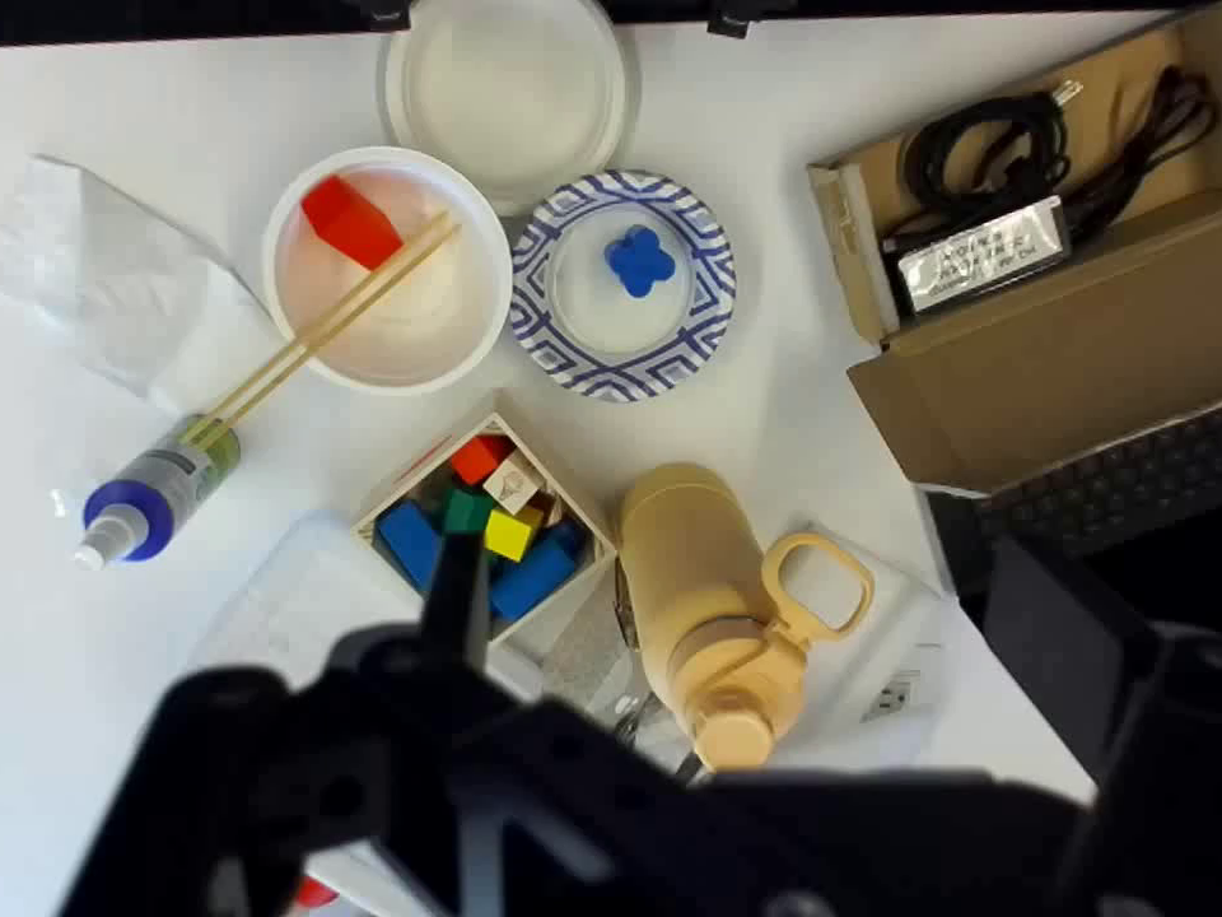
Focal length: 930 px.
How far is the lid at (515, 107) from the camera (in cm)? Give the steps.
Physical size ≈ 15.0 cm
Edges: (386, 107), (626, 107)
Apparent size = 626 - 386 = 240 px
Distance from the camera = focal length * physical size / apparent size = 930 * 15.0 / 240 = 58.1 cm
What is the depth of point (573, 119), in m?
0.59
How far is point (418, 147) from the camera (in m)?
0.59
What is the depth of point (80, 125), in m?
0.59
